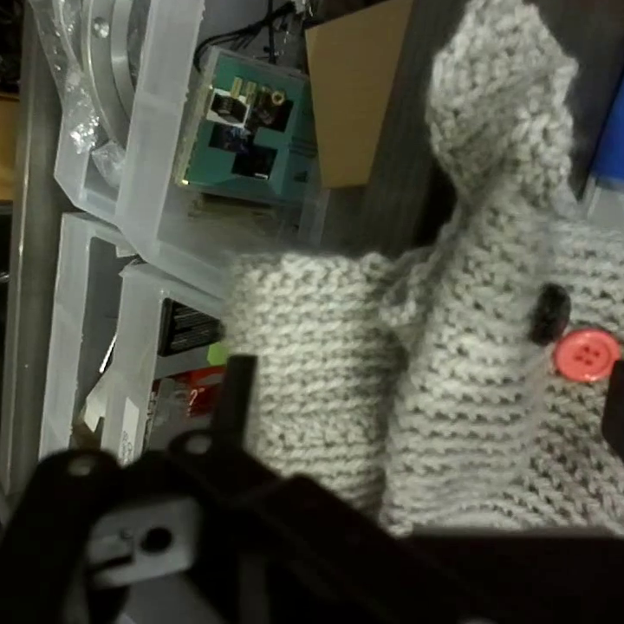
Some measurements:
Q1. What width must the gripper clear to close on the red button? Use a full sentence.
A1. To grasp the red button, the gripper must open about 19 mm.

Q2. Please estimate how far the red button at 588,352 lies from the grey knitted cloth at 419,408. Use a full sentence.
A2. A string stretched from the red button at 588,352 to the grey knitted cloth at 419,408 would measure 59 mm.

